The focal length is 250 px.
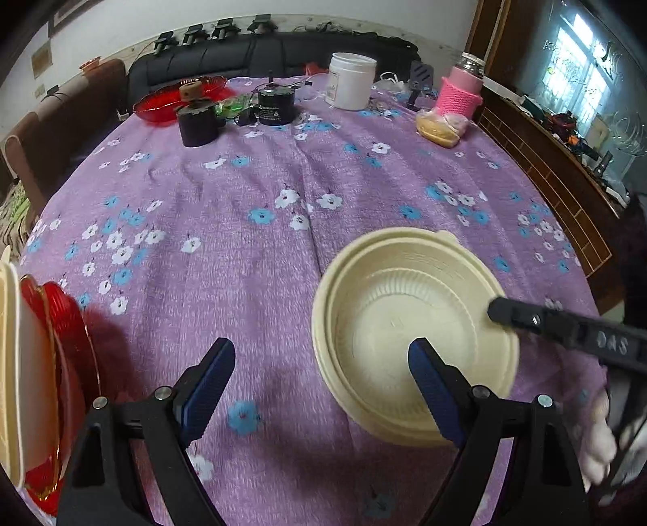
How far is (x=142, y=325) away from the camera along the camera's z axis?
0.153m

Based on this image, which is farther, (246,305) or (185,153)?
(185,153)

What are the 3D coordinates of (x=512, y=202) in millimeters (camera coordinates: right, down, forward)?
(309, -112, 304)

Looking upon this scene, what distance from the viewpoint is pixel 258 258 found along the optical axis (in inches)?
7.82

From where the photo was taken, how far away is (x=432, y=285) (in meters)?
0.182

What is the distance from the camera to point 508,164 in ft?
1.164

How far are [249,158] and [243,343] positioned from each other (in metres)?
0.217

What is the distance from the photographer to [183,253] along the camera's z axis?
0.192 m

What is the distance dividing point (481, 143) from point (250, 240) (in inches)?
19.47

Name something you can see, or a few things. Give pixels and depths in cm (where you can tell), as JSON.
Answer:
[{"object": "white jar", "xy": [350, 81], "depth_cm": 33.8}, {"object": "cream plastic bowl", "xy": [404, 291], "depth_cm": 18.6}, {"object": "purple flowered tablecloth", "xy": [243, 243], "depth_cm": 20.5}, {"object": "pink-sleeved bottle", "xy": [461, 93], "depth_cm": 31.6}, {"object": "red glass dish", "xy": [162, 103]}]

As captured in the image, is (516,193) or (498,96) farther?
(498,96)

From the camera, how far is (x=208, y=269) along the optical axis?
188mm

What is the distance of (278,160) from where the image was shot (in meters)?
0.268

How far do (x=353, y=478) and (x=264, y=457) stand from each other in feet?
0.190

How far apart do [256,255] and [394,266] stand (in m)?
0.111

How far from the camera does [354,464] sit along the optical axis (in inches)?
4.80

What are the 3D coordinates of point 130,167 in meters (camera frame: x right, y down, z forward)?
(-0.274, -0.149, 0.253)

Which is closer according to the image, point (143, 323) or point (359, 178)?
point (143, 323)
